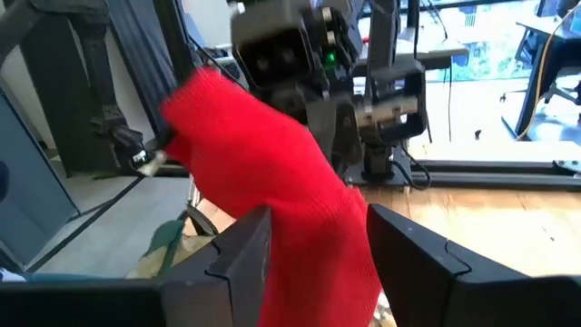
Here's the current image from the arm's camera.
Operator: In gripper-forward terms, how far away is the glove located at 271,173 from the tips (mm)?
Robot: 5 millimeters
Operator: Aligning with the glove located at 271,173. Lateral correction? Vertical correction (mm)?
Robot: left by 20 millimeters, then up by 14 millimeters
